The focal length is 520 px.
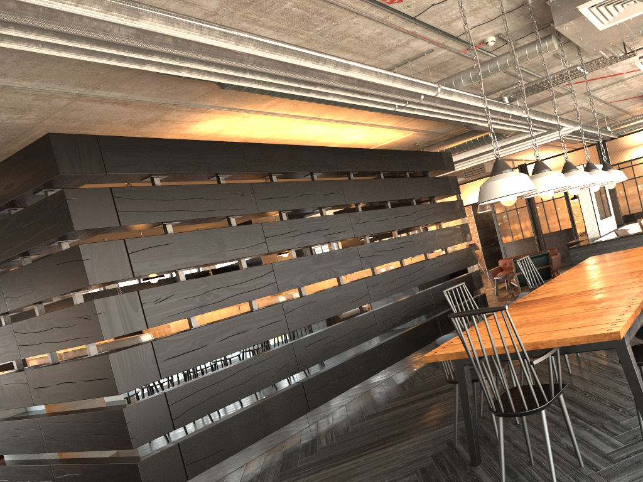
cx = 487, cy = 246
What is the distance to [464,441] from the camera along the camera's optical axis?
3.66 meters

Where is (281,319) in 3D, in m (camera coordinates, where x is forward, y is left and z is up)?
(4.86, 1.91, -0.68)

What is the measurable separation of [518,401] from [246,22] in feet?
9.71

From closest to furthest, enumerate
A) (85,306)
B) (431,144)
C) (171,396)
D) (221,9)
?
(221,9)
(85,306)
(171,396)
(431,144)

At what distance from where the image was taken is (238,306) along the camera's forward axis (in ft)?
18.2

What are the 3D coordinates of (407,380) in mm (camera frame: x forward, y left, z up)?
(5777, 873, -1480)

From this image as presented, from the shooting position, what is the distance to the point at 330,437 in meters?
4.46

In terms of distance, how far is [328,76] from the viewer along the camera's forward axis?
3.71 meters

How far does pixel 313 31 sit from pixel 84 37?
156 cm

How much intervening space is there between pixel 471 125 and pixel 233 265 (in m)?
6.44

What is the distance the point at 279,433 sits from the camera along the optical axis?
4657 millimetres

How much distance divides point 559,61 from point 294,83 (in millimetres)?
3407

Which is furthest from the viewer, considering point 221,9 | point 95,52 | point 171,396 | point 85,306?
point 171,396

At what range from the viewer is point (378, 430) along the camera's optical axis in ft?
14.2

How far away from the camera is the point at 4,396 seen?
4314 mm

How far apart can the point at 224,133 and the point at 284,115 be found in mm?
733

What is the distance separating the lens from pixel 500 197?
2.85 metres

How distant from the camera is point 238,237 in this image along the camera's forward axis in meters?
4.62

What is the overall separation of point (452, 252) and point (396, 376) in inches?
89.4

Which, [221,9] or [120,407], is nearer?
[221,9]

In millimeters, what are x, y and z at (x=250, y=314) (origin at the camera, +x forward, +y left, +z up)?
(4576, 2074, -595)
